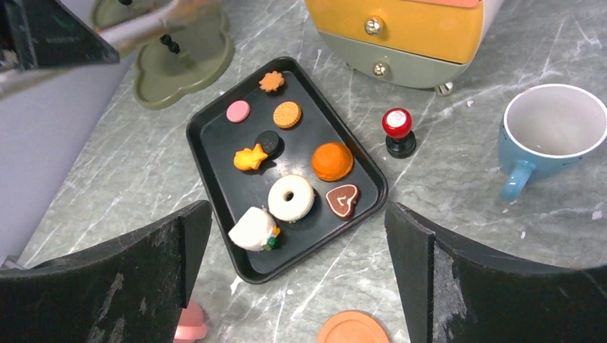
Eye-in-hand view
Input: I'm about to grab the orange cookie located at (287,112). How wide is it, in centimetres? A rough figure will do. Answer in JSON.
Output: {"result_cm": 5}
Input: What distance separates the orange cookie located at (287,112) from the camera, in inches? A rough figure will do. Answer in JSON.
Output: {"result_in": 20}
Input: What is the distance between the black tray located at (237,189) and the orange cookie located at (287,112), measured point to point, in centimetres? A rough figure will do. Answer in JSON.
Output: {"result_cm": 15}
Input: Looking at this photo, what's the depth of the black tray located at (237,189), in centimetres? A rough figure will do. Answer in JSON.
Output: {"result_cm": 51}
